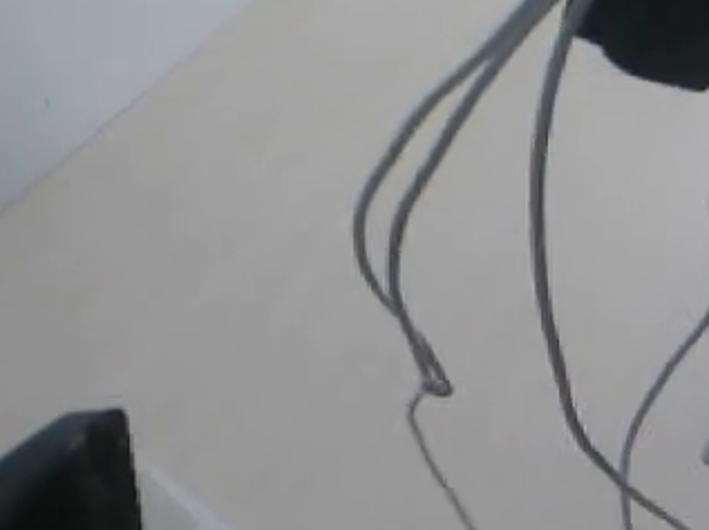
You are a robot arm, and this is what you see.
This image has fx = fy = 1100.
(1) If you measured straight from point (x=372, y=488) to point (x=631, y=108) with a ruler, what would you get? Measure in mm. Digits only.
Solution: 298
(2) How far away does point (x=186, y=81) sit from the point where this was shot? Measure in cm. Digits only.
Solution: 78.9
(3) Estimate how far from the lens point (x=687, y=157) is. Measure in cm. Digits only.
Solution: 63.2
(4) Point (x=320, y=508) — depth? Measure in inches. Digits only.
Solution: 20.7
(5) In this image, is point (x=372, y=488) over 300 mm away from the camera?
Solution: Yes
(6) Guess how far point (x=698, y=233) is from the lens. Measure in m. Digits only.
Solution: 0.589
